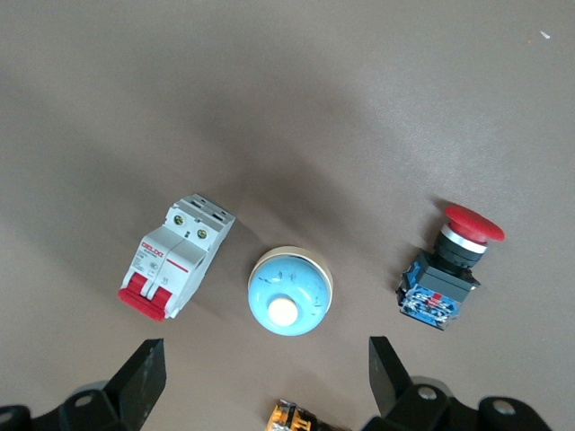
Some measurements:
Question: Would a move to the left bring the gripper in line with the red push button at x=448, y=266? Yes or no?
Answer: no

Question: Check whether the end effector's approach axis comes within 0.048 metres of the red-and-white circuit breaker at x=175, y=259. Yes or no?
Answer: no

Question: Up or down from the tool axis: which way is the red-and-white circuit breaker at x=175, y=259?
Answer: It's up.

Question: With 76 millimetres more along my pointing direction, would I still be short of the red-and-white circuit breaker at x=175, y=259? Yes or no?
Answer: no

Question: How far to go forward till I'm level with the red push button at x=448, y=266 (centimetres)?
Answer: 6.0 centimetres from the fingertips.

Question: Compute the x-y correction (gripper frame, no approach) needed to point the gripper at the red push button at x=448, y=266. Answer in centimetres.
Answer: It's 11.3 centimetres to the right and 2.1 centimetres up.

